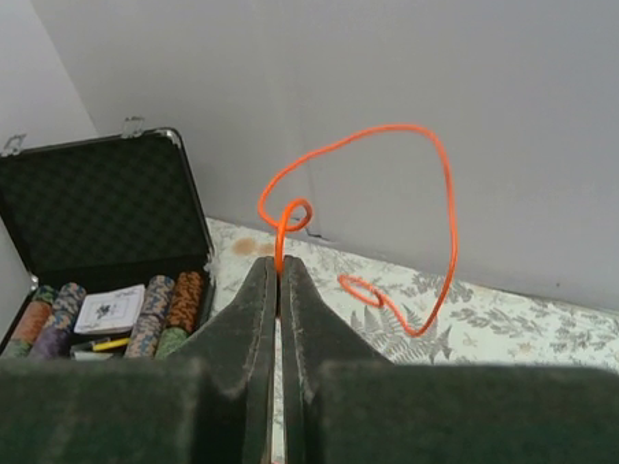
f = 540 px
Need depth of the point at [165, 166] from the camera. Reply in plain English. Seen from the camera, the point at [165, 166] lies at a depth of 28.0 inches.
Need depth of the point at [13, 288] from the camera. Reply in plain English. Seen from the camera, the point at [13, 288] lies at a depth of 32.4 inches.
Need depth of the point at [336, 37] from the camera. Reply in plain English. Seen from the camera, the point at [336, 37] lies at a depth of 23.1 inches.
Need depth of the point at [392, 282] from the camera. Reply in plain English. Seen from the camera, the point at [392, 282] lies at a depth of 29.1 inches.
Need depth of the point at [55, 133] from the camera. Reply in plain English. Seen from the camera, the point at [55, 133] lies at a depth of 32.8 inches.
